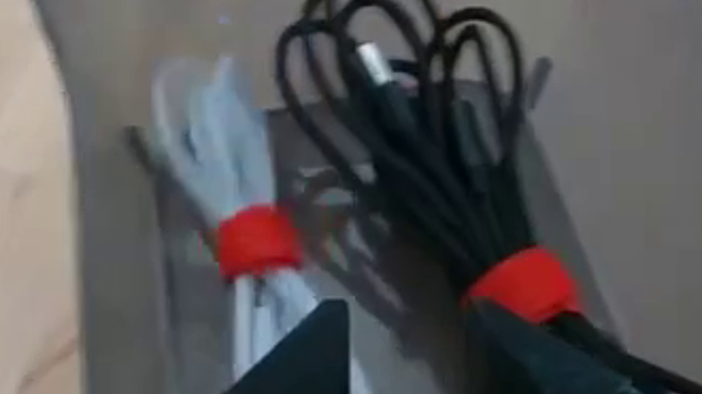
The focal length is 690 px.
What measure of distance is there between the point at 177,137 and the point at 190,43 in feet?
0.09

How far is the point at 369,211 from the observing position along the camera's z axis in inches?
8.03

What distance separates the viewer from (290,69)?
0.594 feet

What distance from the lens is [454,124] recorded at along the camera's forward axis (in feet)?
0.56

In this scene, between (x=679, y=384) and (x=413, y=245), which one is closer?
(x=679, y=384)

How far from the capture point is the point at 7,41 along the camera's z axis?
0.24 metres

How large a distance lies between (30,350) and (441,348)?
11.0 centimetres

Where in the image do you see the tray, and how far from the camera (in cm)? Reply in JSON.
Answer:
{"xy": [611, 11], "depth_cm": 18.0}

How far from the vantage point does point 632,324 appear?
19.1 centimetres

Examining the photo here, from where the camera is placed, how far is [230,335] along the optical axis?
187 mm

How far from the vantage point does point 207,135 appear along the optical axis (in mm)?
182

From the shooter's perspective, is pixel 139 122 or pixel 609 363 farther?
pixel 139 122

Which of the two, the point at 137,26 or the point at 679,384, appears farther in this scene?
the point at 137,26

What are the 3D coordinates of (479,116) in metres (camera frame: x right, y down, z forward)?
(0.033, -0.020, 0.175)

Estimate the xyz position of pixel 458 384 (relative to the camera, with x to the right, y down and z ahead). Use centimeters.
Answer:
(2.8, 4.9, 18.1)

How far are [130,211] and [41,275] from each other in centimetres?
3.0

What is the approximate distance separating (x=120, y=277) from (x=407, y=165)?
9.0 cm

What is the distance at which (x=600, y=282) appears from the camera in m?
0.20
